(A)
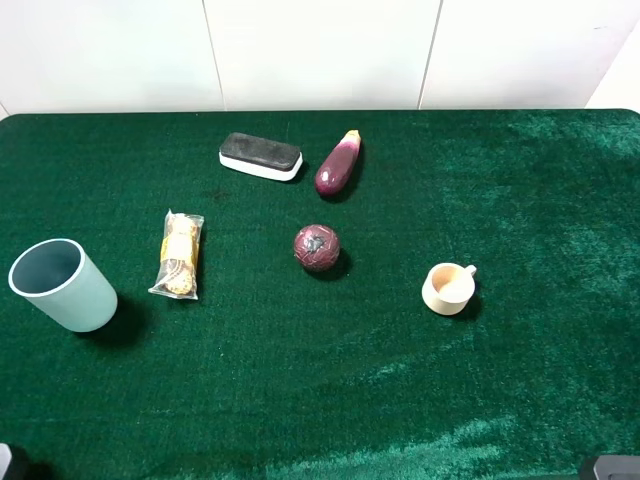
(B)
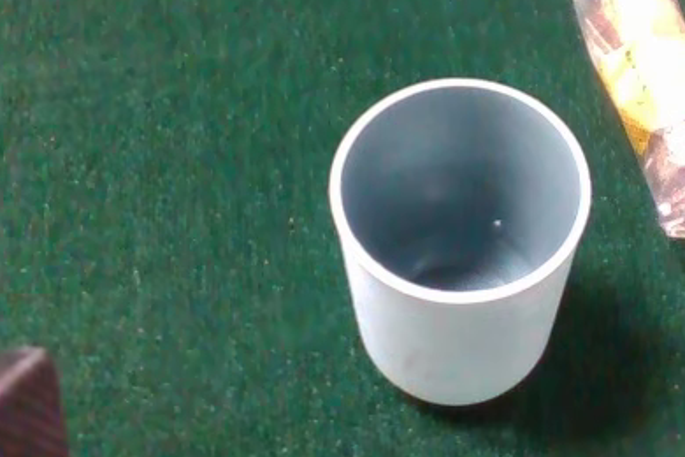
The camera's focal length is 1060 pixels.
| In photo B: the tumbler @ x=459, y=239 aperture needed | 7.0 centimetres |
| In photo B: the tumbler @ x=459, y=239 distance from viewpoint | 38.2 centimetres |
